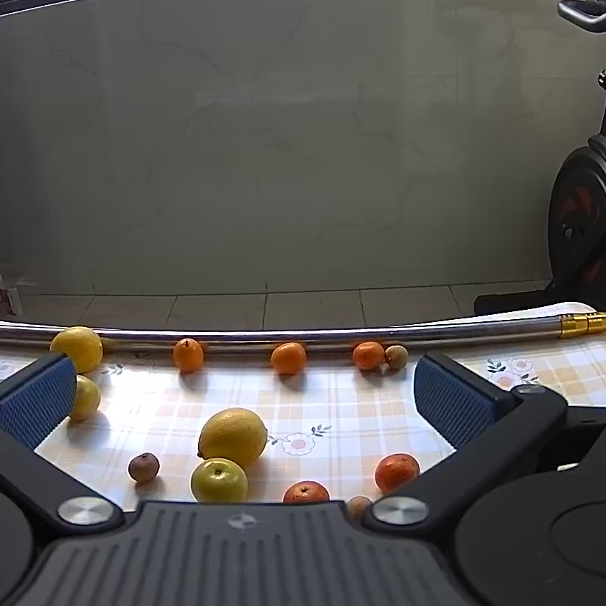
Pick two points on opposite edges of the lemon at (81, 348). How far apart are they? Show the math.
Actual size ≈ 5.6 cm
Endpoints: (61, 331), (98, 363)
Size in the image = √((98 − 61)² + (363 − 331)²) = 49 px
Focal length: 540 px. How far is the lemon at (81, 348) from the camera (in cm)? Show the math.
Distance = focal length × actual size / size in the image = 540 × 5.6 / 49 = 61.7 cm
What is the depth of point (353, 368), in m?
0.568
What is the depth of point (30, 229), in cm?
168.9
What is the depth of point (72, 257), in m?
1.707
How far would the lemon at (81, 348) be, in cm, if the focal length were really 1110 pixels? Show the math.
Distance = focal length × actual size / size in the image = 1110 × 5.6 / 49 = 126.9 cm
